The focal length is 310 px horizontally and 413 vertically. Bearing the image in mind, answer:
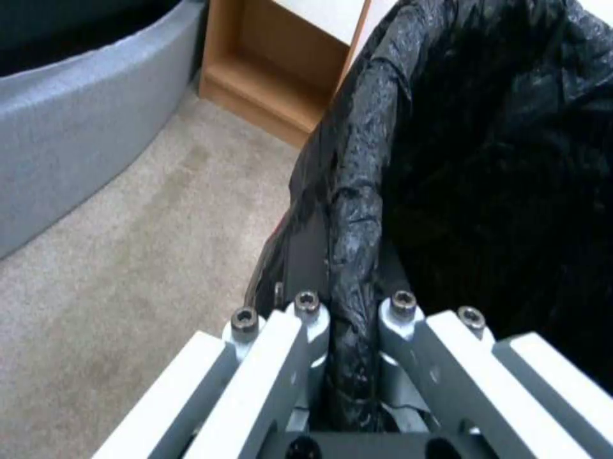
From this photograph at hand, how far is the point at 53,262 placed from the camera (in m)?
0.47

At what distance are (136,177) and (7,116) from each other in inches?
10.35

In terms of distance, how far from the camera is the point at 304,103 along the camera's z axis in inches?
40.64

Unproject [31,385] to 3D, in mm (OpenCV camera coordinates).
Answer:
(-337, 145, 377)

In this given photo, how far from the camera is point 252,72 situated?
1022mm

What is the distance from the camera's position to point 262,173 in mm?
827

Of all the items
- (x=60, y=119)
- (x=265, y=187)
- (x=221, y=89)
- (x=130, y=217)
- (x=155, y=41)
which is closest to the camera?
(x=60, y=119)

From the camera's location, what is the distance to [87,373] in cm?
40.7

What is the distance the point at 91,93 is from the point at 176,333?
318 mm

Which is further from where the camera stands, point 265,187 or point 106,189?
point 265,187

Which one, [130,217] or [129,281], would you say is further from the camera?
[130,217]

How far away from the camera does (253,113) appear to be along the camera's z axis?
3.115ft

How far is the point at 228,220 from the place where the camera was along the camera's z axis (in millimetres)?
675

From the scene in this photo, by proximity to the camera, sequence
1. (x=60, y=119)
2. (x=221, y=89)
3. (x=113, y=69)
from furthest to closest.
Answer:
(x=221, y=89)
(x=113, y=69)
(x=60, y=119)

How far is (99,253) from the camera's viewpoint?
1.686 ft

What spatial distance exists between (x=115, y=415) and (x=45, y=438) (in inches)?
2.73

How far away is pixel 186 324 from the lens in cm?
50.0

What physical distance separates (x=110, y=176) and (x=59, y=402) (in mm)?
338

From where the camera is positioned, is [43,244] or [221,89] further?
[221,89]

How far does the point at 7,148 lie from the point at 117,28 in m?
0.26

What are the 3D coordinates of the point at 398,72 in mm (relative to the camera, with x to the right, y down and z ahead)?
(38, -49, 131)

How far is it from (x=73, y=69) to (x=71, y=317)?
280 millimetres

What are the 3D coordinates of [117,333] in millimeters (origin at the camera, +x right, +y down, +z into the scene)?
(-276, 116, 451)
